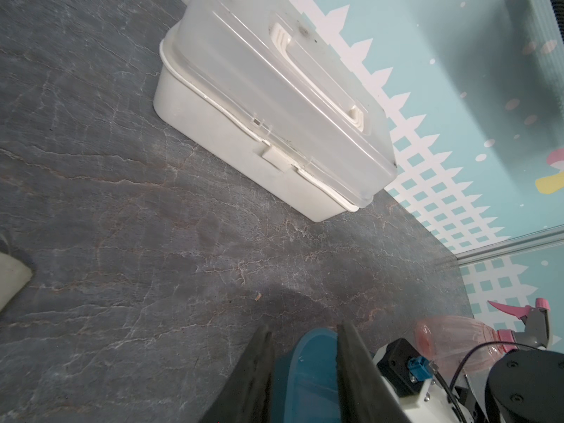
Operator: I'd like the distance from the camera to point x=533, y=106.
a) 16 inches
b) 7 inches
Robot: a
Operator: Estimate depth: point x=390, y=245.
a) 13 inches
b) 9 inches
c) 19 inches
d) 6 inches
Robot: c
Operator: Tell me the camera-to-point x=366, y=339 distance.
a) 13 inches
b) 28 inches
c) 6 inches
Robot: a
